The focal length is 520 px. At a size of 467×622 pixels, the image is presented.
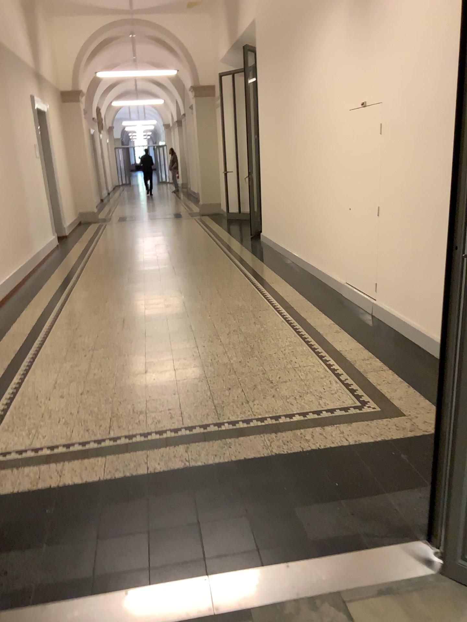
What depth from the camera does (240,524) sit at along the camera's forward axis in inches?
81.4

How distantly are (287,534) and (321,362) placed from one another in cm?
175

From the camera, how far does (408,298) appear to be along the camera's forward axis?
3953 millimetres

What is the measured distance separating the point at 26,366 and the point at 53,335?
26.9 inches

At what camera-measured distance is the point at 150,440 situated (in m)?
2.73

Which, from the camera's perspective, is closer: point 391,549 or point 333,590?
point 333,590

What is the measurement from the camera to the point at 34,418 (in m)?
3.05

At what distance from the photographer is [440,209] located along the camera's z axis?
3506 mm

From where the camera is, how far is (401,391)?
312 cm

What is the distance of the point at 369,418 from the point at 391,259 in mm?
1766

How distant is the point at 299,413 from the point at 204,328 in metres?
1.72

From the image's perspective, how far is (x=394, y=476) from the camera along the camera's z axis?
7.59ft

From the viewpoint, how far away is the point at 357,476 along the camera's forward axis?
2.33 m

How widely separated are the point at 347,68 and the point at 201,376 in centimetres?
304

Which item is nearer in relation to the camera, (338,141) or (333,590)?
(333,590)

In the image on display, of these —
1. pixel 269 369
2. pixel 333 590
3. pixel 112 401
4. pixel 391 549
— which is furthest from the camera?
pixel 269 369

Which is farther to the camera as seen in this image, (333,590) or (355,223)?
(355,223)

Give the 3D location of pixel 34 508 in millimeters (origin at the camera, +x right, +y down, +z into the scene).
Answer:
(-865, 858, 2244)

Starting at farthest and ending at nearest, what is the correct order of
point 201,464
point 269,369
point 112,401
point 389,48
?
1. point 389,48
2. point 269,369
3. point 112,401
4. point 201,464

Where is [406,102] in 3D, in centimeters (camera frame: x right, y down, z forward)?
(121, -146, 366)

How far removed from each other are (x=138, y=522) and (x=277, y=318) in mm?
2720

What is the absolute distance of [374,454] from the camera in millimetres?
2488

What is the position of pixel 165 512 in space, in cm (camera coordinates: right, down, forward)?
(-29, 85, 216)
